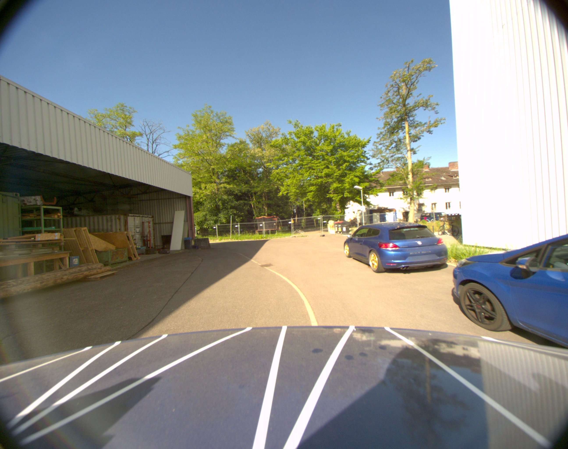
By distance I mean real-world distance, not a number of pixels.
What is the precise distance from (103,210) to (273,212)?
81.0 feet

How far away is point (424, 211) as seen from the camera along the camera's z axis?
39.9 meters

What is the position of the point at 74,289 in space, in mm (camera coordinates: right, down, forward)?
(-6111, 1808, 5793)

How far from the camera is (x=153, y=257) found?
456 inches

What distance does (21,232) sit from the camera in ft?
22.5

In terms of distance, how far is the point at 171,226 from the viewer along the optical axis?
1510cm

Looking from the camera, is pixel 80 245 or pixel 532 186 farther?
pixel 80 245

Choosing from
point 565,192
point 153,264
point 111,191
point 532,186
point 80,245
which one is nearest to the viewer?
point 565,192

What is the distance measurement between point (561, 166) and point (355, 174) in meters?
20.9

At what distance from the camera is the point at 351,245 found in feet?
24.3

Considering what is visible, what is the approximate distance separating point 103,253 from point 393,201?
143 feet

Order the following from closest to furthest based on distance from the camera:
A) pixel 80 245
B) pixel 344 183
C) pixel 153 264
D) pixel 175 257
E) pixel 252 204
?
1. pixel 80 245
2. pixel 153 264
3. pixel 175 257
4. pixel 344 183
5. pixel 252 204

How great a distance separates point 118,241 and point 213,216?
17.1 meters

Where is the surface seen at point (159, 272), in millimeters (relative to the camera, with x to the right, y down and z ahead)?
(-4774, 1735, 7568)

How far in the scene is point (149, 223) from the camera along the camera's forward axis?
13.5 m

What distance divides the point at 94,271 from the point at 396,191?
147 feet

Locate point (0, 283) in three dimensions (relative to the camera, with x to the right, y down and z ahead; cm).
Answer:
(-895, 177, 628)

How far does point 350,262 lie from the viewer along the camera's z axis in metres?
7.39

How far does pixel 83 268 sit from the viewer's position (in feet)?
21.6

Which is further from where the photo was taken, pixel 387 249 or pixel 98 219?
pixel 98 219

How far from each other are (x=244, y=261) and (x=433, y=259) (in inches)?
299

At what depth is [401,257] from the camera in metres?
4.83

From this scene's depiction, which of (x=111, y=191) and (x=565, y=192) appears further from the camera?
(x=111, y=191)
